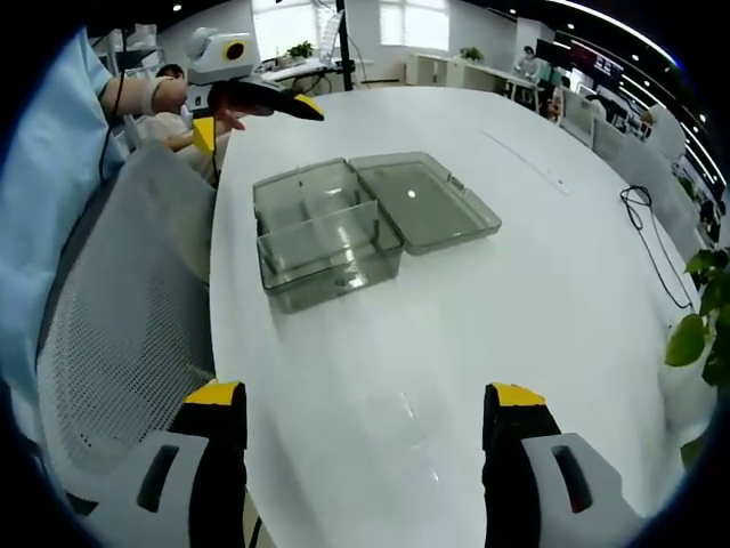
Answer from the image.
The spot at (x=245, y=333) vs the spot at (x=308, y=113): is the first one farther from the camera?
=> no
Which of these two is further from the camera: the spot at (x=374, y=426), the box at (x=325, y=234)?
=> the box at (x=325, y=234)
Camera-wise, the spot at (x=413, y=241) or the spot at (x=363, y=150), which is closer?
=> the spot at (x=413, y=241)
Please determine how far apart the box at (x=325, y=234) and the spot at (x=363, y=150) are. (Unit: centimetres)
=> 23.7 centimeters
